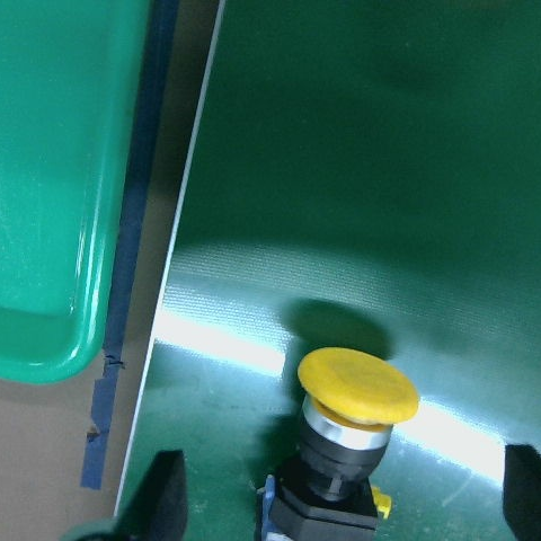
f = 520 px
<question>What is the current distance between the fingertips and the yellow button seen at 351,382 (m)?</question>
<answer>Measured from the fingertips, the yellow button seen at 351,382 is 0.024 m away.</answer>
